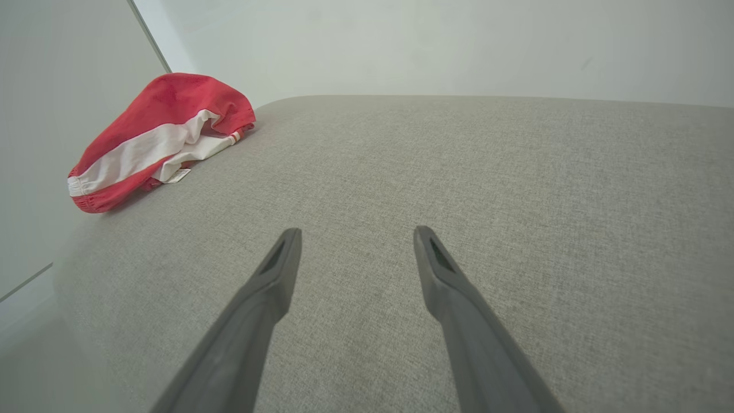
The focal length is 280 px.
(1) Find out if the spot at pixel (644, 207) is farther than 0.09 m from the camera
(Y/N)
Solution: Y
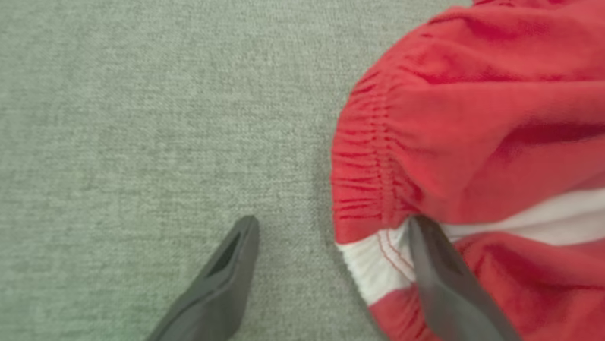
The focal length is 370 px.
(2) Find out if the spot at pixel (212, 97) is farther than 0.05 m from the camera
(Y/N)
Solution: Y
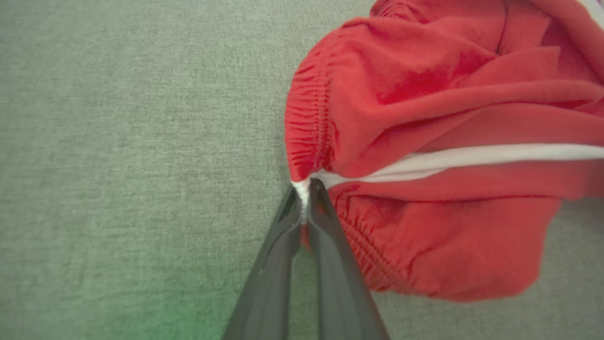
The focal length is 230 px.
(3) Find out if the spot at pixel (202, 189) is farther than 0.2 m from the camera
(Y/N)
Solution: N
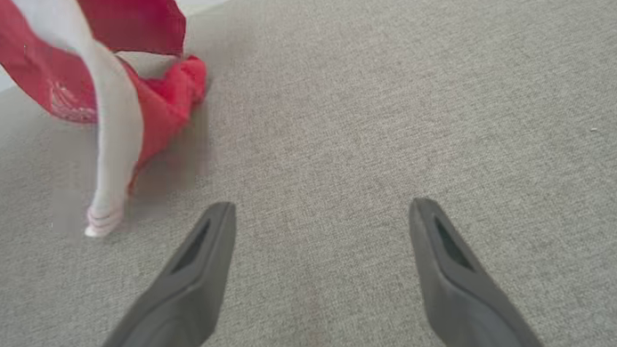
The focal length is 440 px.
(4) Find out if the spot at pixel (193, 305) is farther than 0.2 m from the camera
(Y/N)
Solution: N
